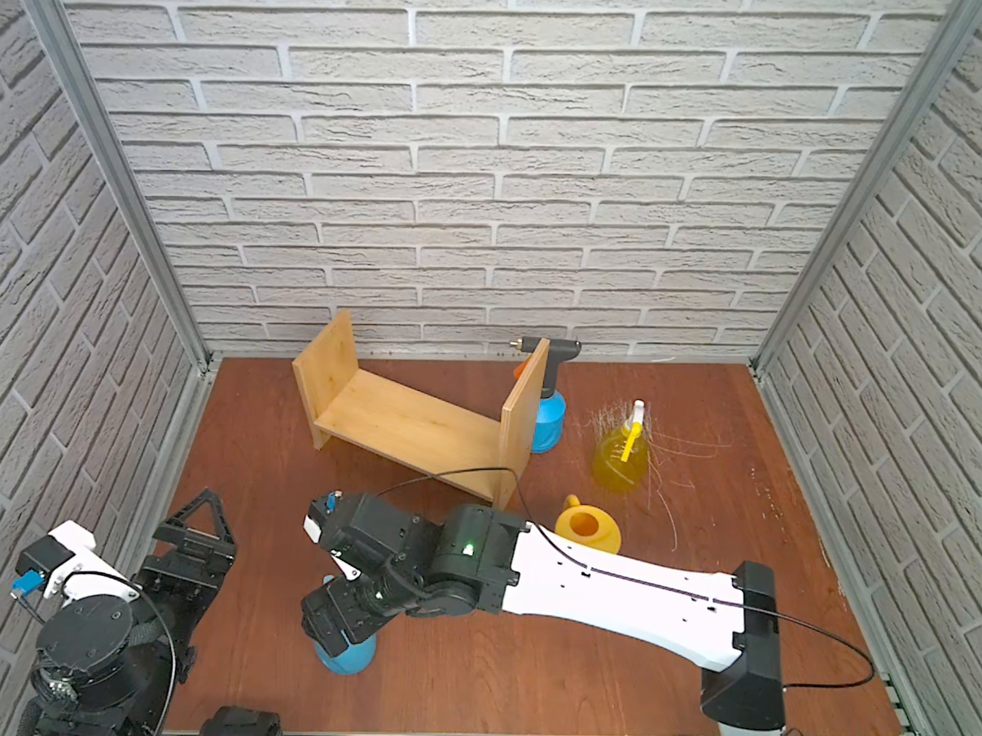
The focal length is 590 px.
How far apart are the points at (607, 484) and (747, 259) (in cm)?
49.1
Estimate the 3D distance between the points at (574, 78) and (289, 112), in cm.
42.2
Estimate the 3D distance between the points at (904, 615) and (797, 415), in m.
0.405
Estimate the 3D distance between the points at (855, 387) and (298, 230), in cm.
99.1
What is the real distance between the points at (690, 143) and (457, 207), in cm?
37.9
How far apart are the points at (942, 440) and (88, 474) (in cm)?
122.6
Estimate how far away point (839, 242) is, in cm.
101.5
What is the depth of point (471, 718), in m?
0.806
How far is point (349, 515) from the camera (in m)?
0.502
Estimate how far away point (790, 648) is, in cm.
86.1
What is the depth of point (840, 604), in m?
0.912
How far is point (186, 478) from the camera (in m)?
1.046
